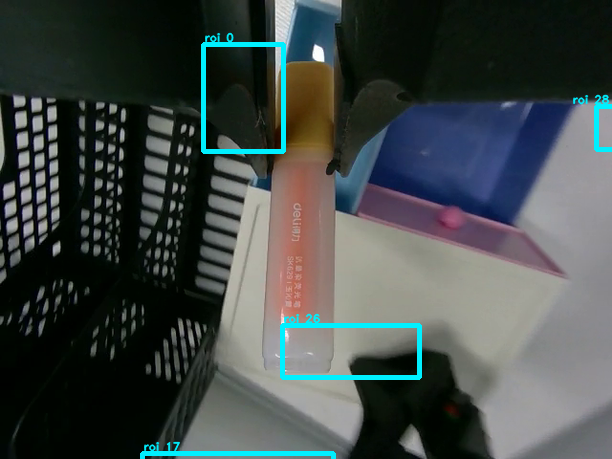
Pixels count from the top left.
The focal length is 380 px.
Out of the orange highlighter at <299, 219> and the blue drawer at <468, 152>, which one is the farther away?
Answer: The blue drawer is the more distant one.
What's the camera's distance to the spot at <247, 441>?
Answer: It's 55.9 cm away.
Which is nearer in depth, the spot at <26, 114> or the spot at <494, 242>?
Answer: The spot at <494, 242>.
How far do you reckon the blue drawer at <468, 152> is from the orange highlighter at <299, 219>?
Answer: 31.0 cm
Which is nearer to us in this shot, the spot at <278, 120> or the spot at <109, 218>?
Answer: The spot at <278, 120>, it seems.
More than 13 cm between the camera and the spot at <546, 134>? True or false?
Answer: True
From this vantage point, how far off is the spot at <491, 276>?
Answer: 25.9 cm, roughly.
